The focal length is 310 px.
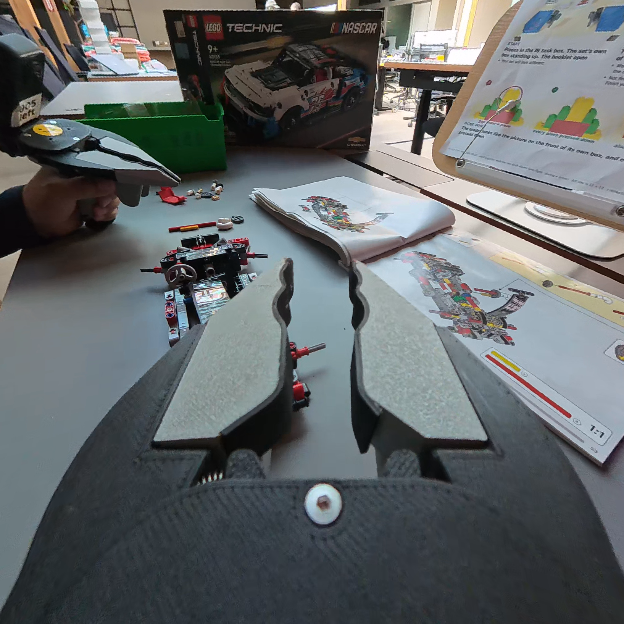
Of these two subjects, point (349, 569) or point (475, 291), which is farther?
point (475, 291)

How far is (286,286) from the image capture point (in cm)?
11.3

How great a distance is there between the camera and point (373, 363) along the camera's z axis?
8.2cm

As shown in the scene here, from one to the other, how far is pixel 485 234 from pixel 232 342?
1.410ft

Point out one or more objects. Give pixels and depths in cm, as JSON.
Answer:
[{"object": "model", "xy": [304, 350], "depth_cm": 23.5}, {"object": "yellow sleeve", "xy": [191, 227], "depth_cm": 42.4}, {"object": "sheet holder", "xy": [574, 105], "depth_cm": 32.9}, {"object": "printed set box", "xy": [277, 77], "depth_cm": 67.2}, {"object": "green bin", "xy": [162, 137], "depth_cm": 55.5}, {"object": "open instruction booklet", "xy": [356, 220], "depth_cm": 41.7}]

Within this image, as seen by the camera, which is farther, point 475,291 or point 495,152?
point 495,152

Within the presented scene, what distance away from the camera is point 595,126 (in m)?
0.316

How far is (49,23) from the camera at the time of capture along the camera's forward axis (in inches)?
173.00

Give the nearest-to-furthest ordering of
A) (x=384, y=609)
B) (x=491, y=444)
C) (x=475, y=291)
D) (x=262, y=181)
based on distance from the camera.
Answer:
(x=384, y=609), (x=491, y=444), (x=475, y=291), (x=262, y=181)

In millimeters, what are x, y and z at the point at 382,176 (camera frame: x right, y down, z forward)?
(150, -292, 626)

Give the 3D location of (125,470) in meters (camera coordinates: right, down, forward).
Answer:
(-0.035, 0.029, 0.061)

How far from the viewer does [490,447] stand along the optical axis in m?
0.063

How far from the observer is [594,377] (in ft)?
0.758

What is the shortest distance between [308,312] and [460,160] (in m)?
0.317

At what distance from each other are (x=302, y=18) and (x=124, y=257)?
621 mm

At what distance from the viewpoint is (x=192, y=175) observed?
602mm

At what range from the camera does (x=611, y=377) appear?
23.1cm

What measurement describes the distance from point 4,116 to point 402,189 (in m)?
0.534
